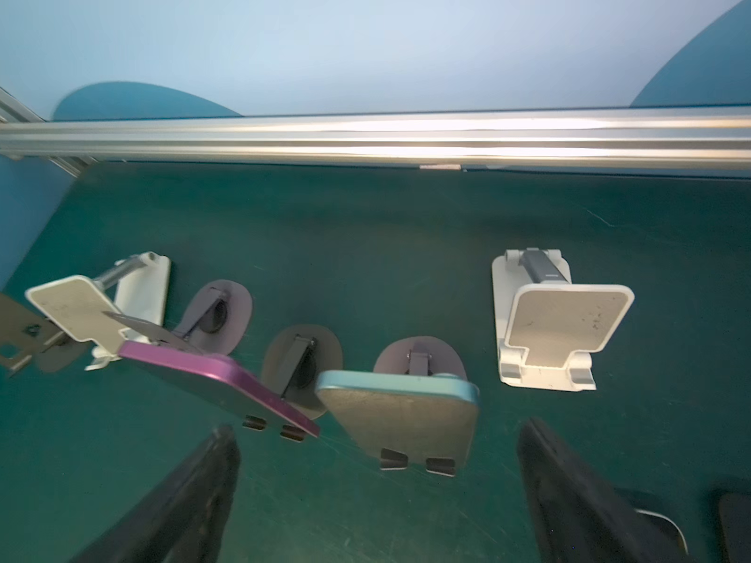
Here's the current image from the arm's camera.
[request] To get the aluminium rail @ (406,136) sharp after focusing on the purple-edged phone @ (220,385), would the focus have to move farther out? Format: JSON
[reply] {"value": "yes"}
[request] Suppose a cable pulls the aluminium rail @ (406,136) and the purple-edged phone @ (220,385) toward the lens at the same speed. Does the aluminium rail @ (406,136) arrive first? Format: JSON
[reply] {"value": "no"}
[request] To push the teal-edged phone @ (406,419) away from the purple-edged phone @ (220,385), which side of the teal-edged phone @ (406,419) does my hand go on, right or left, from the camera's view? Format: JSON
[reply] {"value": "left"}
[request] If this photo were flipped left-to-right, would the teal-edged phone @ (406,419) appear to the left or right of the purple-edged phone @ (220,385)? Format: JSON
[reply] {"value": "left"}
